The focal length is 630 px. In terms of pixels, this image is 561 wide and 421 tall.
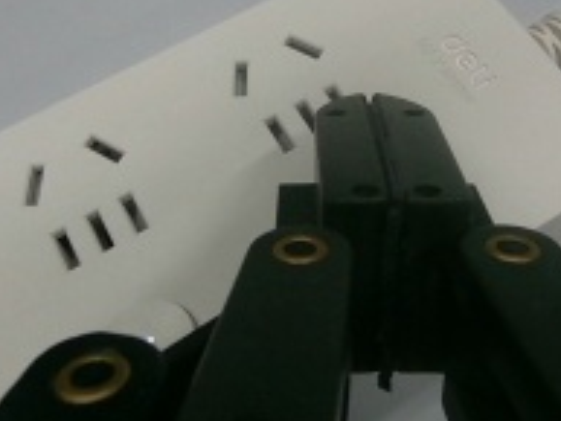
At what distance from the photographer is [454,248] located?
0.080m

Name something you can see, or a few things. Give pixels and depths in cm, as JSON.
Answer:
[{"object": "power strip", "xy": [74, 227], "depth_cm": 11.3}]

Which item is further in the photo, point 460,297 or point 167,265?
point 167,265

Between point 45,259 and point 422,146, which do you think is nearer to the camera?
point 422,146

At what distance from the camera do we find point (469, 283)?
2.92 inches

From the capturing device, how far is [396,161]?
0.088 meters

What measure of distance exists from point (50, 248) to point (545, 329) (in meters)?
0.083

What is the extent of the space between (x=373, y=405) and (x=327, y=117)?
6.0cm

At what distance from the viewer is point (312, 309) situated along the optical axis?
68mm

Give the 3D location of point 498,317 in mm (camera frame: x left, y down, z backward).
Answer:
(-24, 12, -67)

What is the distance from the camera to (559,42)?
130 mm

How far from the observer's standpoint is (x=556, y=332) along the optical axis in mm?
63

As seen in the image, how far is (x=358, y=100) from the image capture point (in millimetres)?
116

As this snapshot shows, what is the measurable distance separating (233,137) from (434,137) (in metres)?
0.040

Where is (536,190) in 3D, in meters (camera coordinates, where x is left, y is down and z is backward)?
(-0.045, -0.004, -0.108)

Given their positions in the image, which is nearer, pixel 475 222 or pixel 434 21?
pixel 475 222

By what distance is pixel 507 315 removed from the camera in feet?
0.216

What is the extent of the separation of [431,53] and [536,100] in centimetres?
2.2
